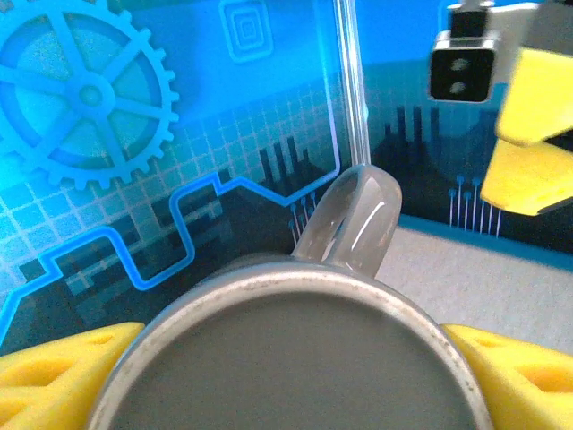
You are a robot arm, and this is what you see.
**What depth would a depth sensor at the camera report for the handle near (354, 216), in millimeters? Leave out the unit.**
87

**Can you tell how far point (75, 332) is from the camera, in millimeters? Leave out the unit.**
583

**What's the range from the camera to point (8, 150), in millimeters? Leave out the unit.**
477

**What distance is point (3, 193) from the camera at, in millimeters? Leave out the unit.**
483

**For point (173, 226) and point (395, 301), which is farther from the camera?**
point (173, 226)

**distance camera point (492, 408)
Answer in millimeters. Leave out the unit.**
63

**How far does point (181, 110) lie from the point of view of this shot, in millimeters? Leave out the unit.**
631

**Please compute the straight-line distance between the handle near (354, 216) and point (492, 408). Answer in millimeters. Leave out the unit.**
47

